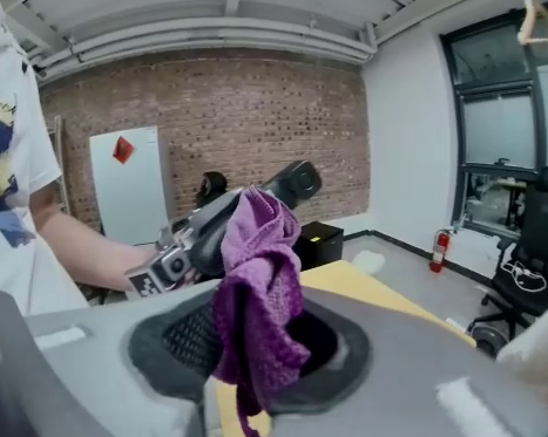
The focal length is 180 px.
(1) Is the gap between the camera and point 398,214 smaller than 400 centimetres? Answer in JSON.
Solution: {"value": true}
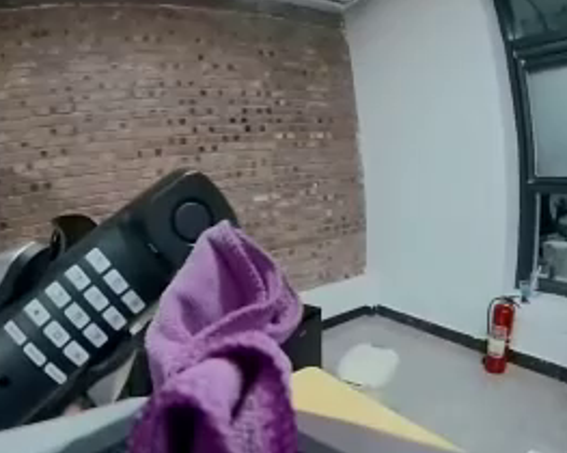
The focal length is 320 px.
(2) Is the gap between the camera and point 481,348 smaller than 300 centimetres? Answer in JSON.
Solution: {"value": true}
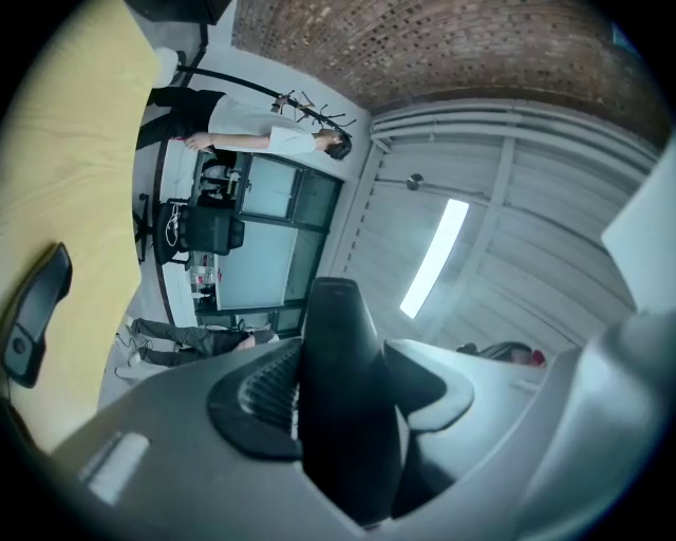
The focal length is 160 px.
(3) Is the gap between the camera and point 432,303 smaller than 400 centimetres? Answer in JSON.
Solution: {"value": true}
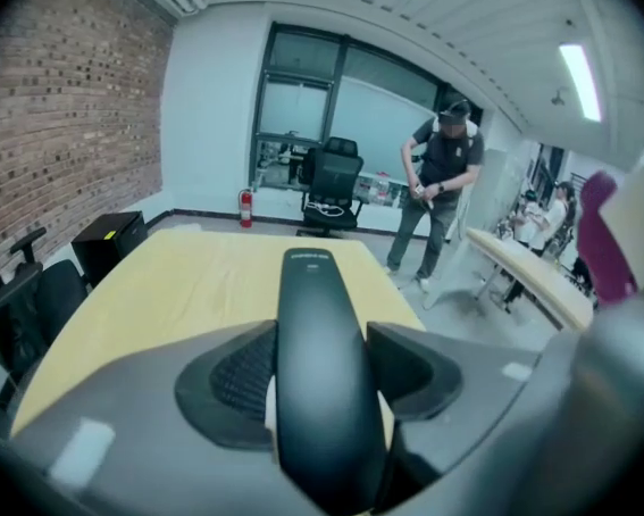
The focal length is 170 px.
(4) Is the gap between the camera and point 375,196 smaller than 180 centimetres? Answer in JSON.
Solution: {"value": false}
